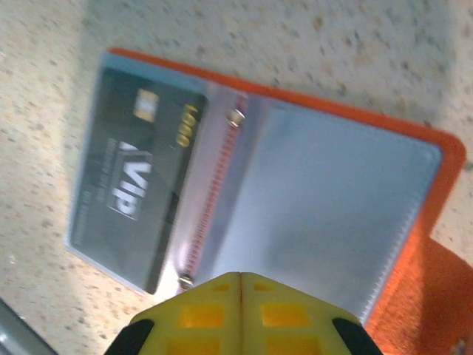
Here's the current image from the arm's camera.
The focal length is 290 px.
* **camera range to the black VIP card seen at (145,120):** 4.6in
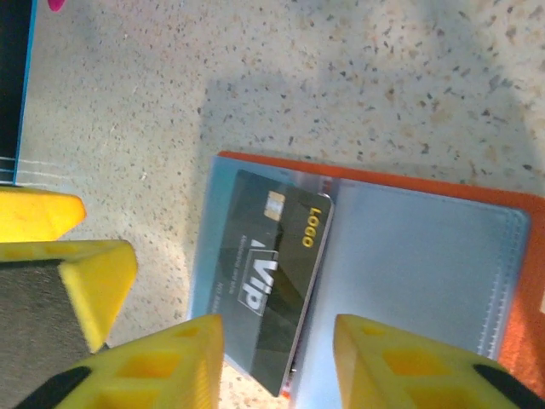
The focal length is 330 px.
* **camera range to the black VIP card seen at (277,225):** 5.5in
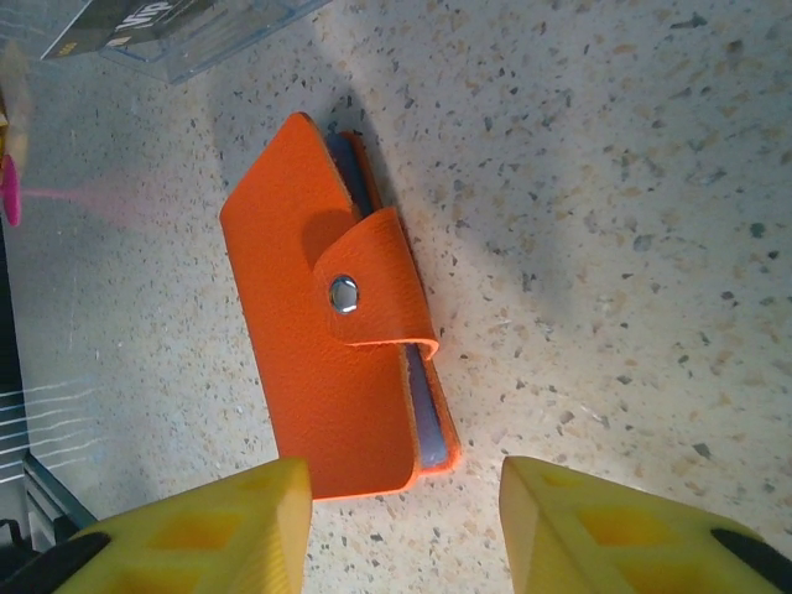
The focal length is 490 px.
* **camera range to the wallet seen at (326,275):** 5.0in
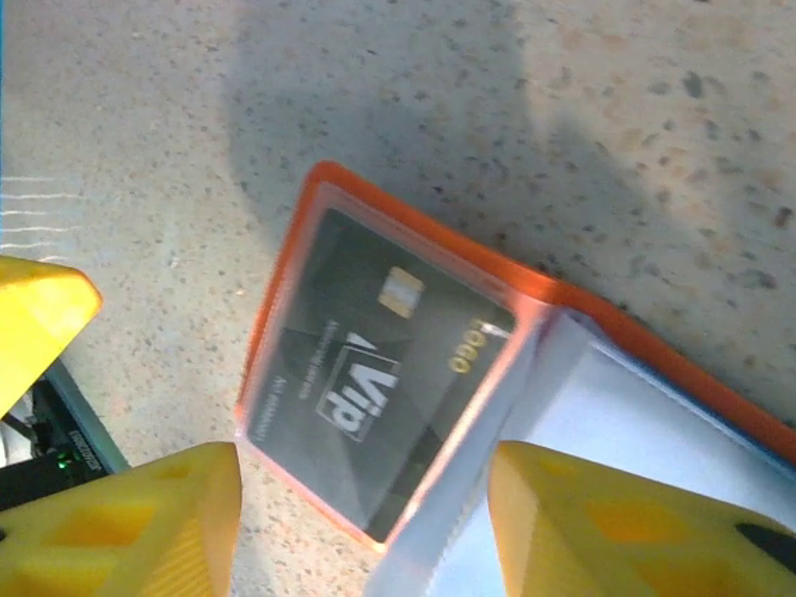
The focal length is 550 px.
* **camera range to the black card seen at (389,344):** 5.5in
